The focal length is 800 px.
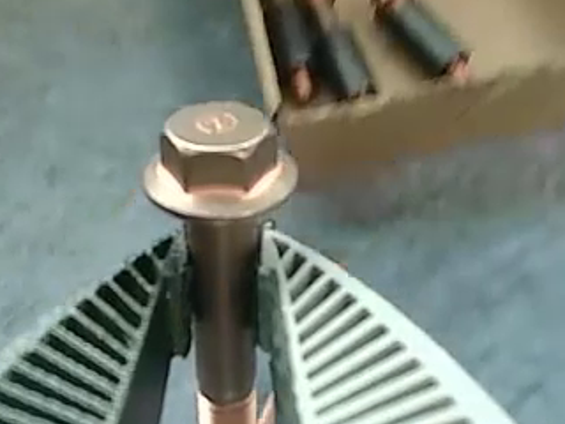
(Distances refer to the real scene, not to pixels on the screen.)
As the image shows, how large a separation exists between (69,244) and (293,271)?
0.697 ft

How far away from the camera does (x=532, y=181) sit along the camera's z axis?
1.036ft

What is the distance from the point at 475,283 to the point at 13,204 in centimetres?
18.6

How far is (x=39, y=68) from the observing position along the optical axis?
0.356 metres

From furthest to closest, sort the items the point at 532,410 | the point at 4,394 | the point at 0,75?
the point at 0,75
the point at 532,410
the point at 4,394

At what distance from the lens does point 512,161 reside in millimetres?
320

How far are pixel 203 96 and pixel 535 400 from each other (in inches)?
6.91

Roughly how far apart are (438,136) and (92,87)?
0.153 metres

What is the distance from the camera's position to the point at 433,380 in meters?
0.097

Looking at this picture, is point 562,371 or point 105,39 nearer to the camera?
point 562,371

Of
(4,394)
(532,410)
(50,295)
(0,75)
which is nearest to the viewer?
(4,394)

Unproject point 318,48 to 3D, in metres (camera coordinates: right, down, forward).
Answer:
(0.015, -0.068, 0.330)

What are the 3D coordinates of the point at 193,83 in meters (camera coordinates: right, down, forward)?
(-0.039, -0.057, 0.347)

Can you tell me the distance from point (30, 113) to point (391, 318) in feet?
0.904

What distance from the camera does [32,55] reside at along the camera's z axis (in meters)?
0.360

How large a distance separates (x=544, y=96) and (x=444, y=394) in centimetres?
23.2

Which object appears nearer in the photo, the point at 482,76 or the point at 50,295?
the point at 482,76

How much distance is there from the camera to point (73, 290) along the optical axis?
30.6cm

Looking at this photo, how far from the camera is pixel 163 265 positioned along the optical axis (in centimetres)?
12.1

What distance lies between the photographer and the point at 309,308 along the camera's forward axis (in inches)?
4.39

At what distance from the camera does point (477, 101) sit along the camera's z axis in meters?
0.296

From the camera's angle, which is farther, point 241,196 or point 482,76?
point 482,76

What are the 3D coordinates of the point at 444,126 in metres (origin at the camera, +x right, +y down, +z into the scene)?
(0.062, -0.033, 0.308)
